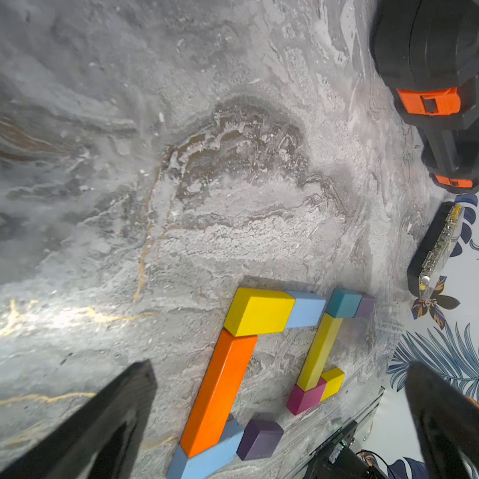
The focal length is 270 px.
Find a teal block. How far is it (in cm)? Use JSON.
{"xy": [343, 302], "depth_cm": 31.9}
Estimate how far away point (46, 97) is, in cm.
9.7
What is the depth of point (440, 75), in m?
0.206
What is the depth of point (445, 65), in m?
0.196
